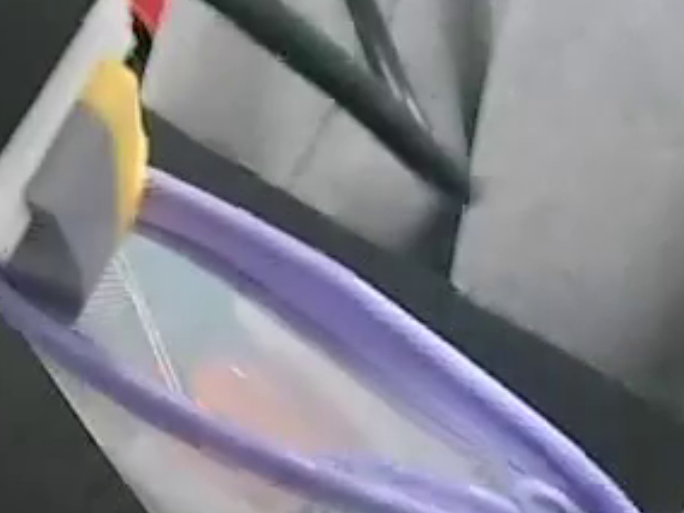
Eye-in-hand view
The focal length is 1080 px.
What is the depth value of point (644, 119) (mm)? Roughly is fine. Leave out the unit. 583
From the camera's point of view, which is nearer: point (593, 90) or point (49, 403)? point (49, 403)
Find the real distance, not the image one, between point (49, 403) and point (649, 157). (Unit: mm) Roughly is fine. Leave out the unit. 374
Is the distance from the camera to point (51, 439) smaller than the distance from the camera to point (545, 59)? Yes.
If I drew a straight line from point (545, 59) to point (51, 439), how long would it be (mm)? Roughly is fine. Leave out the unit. 374
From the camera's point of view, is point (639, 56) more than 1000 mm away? No.
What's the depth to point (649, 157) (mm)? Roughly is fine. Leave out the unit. 587
